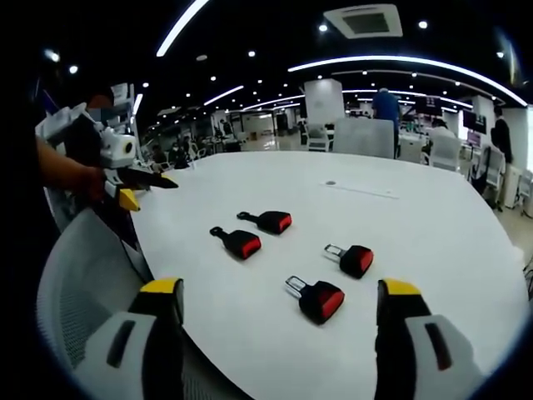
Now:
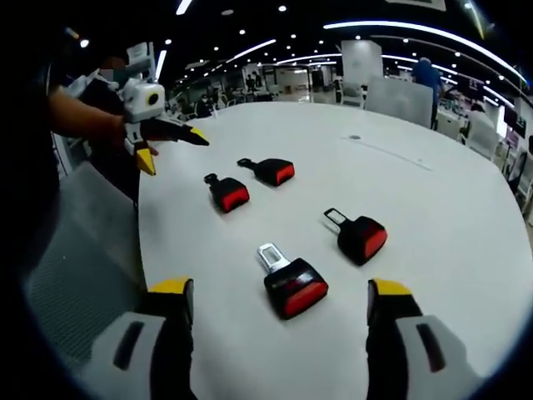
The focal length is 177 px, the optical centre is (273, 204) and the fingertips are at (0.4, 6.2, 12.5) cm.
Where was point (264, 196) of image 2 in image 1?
[271, 242]
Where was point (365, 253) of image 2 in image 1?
[361, 269]
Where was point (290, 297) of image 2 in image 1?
[323, 306]
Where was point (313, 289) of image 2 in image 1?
[336, 298]
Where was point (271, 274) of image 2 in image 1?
[304, 294]
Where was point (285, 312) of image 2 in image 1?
[321, 316]
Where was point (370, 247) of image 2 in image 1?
[363, 265]
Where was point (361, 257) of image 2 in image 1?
[360, 272]
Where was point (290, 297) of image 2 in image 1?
[323, 305]
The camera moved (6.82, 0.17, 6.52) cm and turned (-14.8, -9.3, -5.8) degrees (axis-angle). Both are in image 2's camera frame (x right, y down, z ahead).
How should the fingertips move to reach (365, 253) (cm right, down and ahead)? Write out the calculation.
Same point in image 1: (361, 269)
Lens distortion: too large to triangulate
Estimated depth ≈ 16.1 cm
Right of the camera ≈ 9.5 cm
Down from the camera ≈ 5.1 cm
From the fingertips = (right, down, depth) − fingertips = (9.5, 5.1, 16.1) − (0.4, 6.2, 12.5) = (9.1, -1.1, 3.6) cm
Between the fingers? no
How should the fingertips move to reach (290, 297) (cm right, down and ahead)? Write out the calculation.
Same point in image 1: (323, 306)
Lens distortion: too large to triangulate
Estimated depth ≈ 13.6 cm
Right of the camera ≈ 1.4 cm
Down from the camera ≈ 8.0 cm
From the fingertips = (right, down, depth) − fingertips = (1.4, 8.0, 13.6) − (0.4, 6.2, 12.5) = (1.0, 1.8, 1.1) cm
Between the fingers? no
